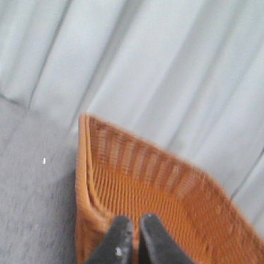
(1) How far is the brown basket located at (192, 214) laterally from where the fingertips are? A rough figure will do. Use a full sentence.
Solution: To be in line with the brown basket located at (192, 214), the fingertips should slide 0.09 m to the right.
